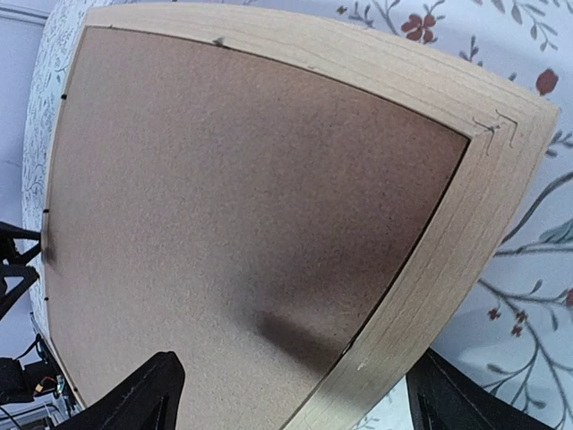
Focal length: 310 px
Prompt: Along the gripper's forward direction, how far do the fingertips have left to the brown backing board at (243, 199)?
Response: About 4.4 centimetres.

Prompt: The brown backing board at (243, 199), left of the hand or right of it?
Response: Looks like left.

